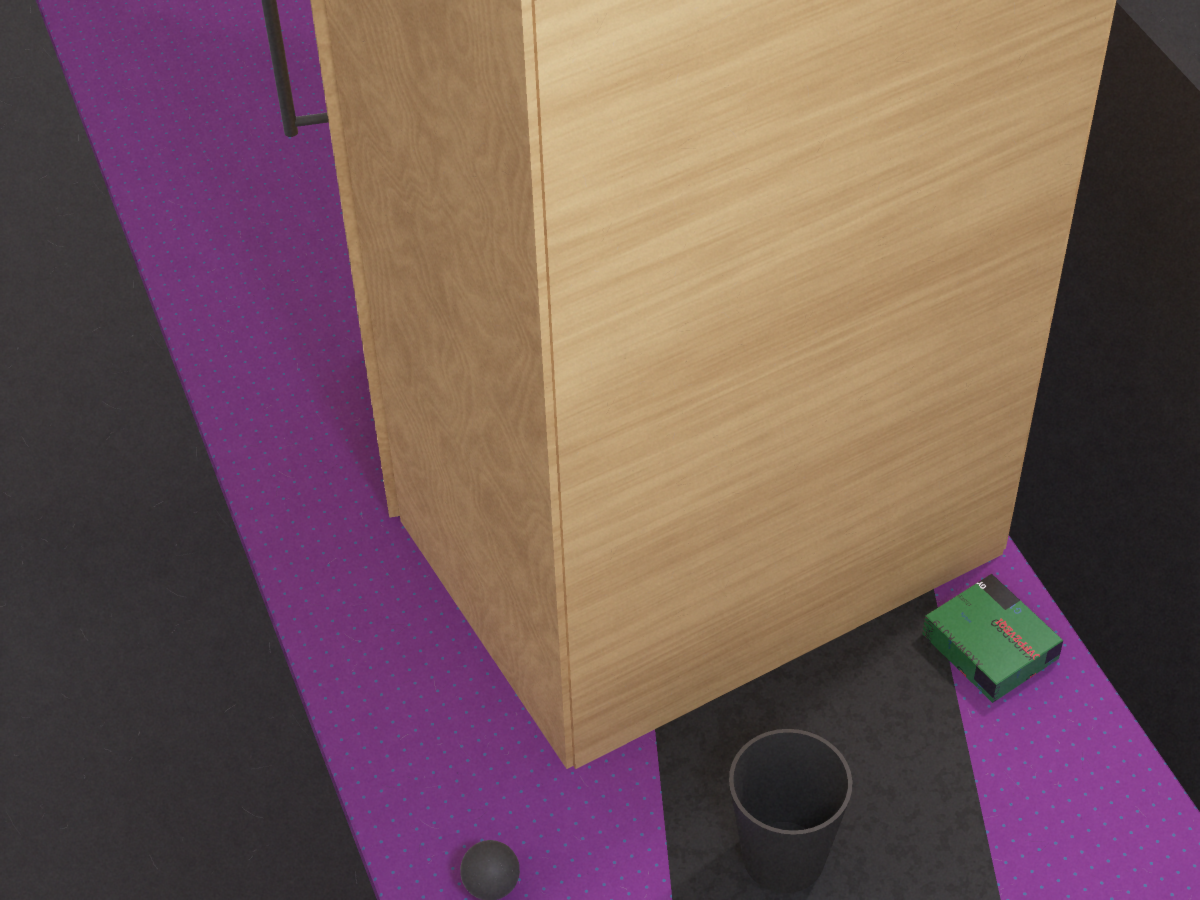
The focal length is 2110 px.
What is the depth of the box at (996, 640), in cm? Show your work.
Physical span ~ 8.6 cm
Edge pixels: (953, 598), (1032, 676)
Span in the image = sqrt((1032 - 953)**2 + (676 - 598)**2) = 111 px
Depth = focal length * physical span / span in the image = 2110 * 8.6 / 111 = 163.5 cm
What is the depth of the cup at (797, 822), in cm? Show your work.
Physical span ~ 11.7 cm
Edge pixels: (780, 729), (809, 885)
Span in the image = sqrt((809 - 780)**2 + (885 - 729)**2) = 159 px
Depth = focal length * physical span / span in the image = 2110 * 11.7 / 159 = 155.3 cm
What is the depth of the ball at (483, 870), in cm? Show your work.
Physical span ~ 4.2 cm
Edge pixels: (460, 870), (519, 870)
Span in the image = 519 - 460 = 59 px
Depth = focal length * physical span / span in the image = 2110 * 4.2 / 59 = 150.2 cm
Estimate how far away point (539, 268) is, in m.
1.203
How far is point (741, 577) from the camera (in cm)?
153.7
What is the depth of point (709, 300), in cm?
129.8
